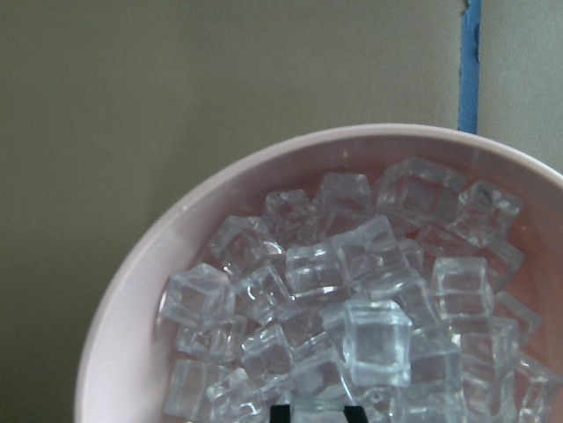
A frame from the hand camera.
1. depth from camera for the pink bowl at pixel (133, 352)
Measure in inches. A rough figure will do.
approx. 6 inches
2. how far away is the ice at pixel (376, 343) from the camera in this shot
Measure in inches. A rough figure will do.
approx. 6 inches
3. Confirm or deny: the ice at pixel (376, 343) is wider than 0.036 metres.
no
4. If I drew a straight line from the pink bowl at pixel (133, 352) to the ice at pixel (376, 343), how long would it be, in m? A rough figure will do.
approx. 0.09 metres
